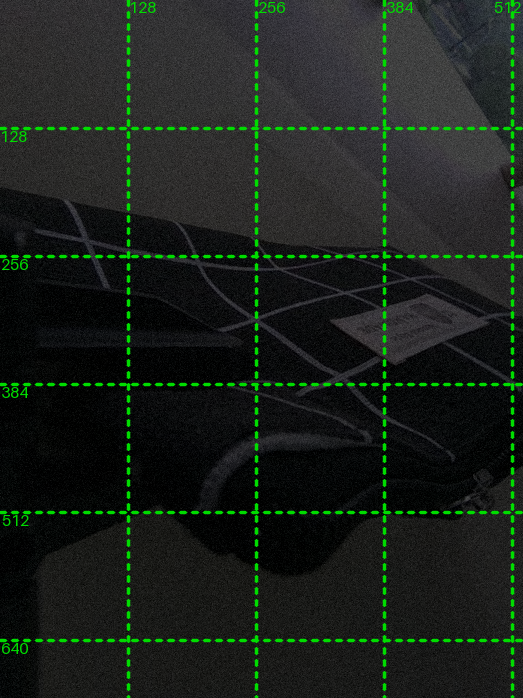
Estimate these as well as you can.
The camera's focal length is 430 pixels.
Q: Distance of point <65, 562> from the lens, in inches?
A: 4.1 inches
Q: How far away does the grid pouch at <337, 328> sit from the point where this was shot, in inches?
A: 5.4 inches
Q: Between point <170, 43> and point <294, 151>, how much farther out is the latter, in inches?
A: 1.9 inches
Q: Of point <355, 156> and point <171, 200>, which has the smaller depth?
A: point <171, 200>
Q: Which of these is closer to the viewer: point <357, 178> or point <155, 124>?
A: point <155, 124>
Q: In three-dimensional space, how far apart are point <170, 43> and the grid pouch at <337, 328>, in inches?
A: 5.8 inches
